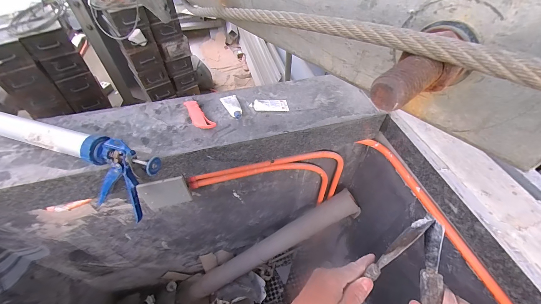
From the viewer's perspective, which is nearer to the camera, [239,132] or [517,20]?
[517,20]

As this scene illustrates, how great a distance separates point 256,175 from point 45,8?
97.87 inches

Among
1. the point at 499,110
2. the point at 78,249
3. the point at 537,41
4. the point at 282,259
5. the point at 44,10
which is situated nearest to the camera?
the point at 537,41

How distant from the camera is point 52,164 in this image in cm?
57.5

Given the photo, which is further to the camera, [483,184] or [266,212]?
[266,212]

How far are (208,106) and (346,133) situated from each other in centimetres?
39.6

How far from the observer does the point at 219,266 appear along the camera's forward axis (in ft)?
4.320

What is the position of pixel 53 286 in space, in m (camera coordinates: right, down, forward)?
(-0.864, 0.537, 0.966)

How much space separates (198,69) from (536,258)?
8.690 ft

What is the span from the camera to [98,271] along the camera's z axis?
3.520 ft

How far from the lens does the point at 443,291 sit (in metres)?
0.292

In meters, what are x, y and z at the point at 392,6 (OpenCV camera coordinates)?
(0.062, -0.074, 0.124)

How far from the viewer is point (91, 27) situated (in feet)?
6.495

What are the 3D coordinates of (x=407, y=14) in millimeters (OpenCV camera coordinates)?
(68, -68, 120)

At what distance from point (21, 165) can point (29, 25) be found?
2251 millimetres

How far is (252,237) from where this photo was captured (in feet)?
4.101

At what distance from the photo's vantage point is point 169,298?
1.404 metres

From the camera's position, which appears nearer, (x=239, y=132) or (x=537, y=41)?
(x=537, y=41)

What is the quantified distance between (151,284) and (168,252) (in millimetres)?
411

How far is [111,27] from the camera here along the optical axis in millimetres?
2293

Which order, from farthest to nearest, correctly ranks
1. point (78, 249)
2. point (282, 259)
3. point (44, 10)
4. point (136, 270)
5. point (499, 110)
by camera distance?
point (44, 10)
point (282, 259)
point (136, 270)
point (78, 249)
point (499, 110)

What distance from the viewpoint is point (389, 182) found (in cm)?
76.6

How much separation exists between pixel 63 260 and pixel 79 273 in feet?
0.542
